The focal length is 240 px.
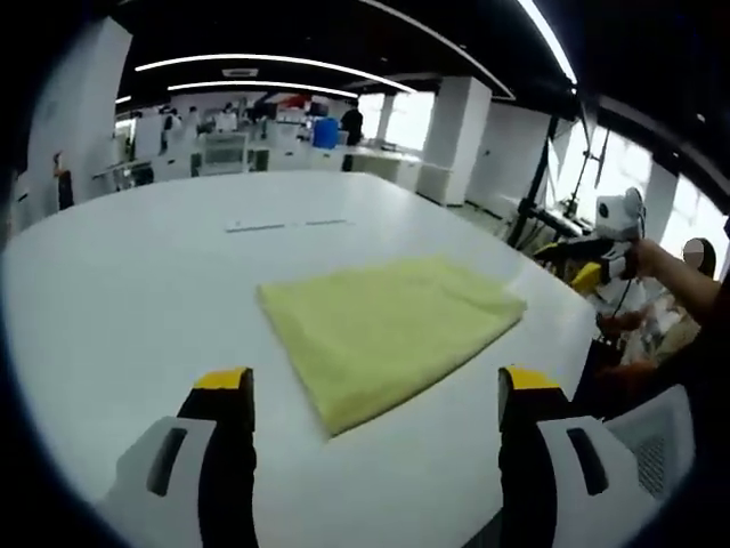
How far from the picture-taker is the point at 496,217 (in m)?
4.598

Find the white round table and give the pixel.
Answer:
(137,285)

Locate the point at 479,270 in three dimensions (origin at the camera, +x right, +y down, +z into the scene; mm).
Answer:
(226, 5, 494)

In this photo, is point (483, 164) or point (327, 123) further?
point (483, 164)

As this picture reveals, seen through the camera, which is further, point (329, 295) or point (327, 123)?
point (327, 123)

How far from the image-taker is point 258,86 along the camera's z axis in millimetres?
4471

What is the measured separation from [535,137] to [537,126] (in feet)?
0.892

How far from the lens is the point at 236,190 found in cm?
64.9

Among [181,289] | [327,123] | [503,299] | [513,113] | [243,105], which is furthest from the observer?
[243,105]

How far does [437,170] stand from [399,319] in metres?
4.418

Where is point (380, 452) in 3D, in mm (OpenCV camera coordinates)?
(4, 154, 159)

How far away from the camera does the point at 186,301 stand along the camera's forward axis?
9.54 inches

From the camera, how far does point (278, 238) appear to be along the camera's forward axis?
435 mm

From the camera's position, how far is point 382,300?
0.334 meters

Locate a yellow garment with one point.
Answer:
[382,337]

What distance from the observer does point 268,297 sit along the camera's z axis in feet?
0.954

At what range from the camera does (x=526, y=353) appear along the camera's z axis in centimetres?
29.2

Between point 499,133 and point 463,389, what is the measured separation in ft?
17.990

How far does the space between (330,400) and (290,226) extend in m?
0.384
